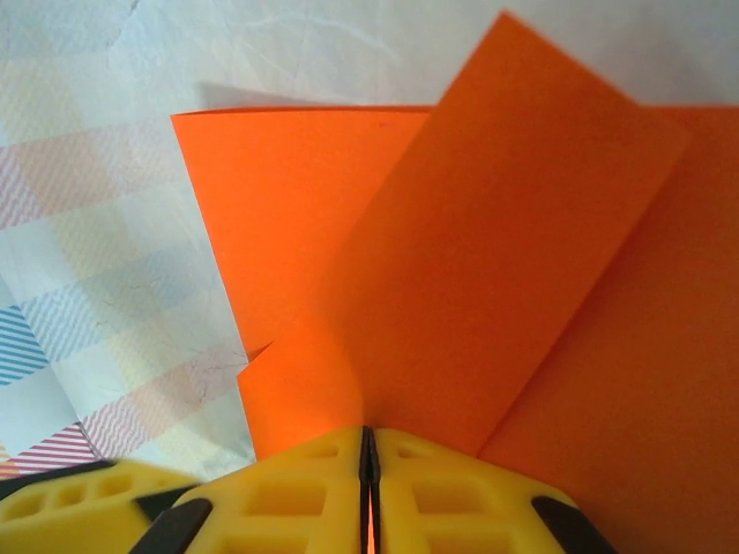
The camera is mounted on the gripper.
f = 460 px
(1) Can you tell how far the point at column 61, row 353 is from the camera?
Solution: 15.9 in
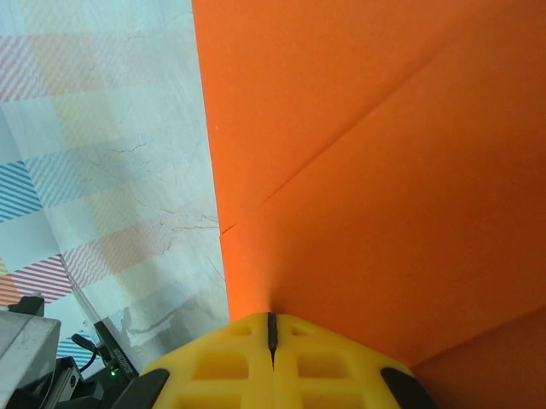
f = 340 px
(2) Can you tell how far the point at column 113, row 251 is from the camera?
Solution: 9.1 in
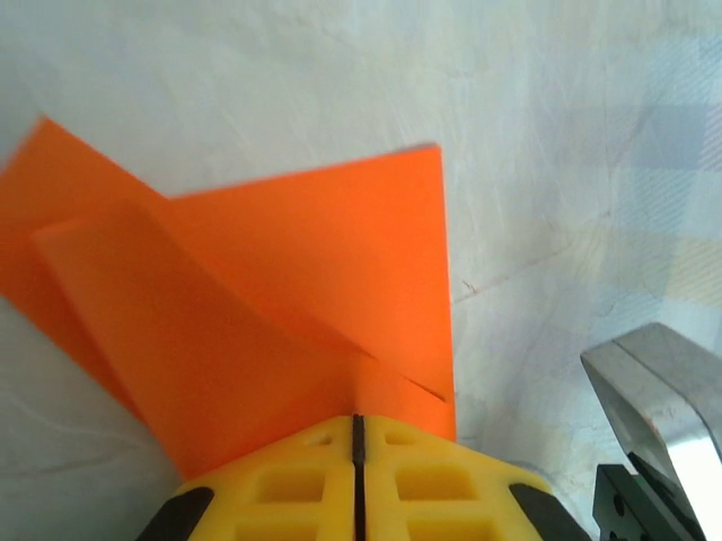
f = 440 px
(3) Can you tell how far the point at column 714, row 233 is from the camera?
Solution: 14.3 in
